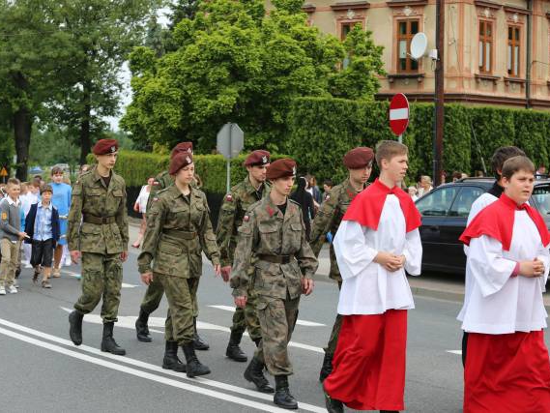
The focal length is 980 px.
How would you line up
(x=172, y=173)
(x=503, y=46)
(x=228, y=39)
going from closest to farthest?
(x=172, y=173)
(x=228, y=39)
(x=503, y=46)

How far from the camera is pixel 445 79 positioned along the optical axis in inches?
1440

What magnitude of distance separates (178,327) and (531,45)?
3464 cm

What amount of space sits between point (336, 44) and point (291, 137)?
881 centimetres

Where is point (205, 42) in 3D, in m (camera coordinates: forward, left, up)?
(30.55, 2.17, 5.12)

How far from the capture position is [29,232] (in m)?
15.2

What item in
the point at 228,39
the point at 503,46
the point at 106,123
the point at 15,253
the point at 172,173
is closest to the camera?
the point at 172,173

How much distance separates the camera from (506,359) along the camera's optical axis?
6.11m

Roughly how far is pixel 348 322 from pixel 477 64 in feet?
107

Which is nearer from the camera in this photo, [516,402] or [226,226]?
[516,402]

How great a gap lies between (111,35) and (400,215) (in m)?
49.9

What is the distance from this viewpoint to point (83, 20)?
5591cm

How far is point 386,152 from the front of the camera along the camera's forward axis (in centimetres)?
638

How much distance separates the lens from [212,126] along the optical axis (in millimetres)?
32583

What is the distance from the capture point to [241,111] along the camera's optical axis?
1263 inches

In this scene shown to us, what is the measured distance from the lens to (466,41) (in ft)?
121

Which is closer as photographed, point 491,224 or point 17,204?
point 491,224

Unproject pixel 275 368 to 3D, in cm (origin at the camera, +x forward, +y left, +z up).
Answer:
(694, 0, -114)

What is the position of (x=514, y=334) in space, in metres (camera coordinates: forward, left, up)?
(6.13, -1.49, -0.80)

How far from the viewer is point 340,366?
6.34 metres

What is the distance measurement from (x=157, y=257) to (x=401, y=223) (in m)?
2.66

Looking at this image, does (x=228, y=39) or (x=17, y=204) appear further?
(x=228, y=39)

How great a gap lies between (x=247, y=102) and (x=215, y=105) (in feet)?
5.21
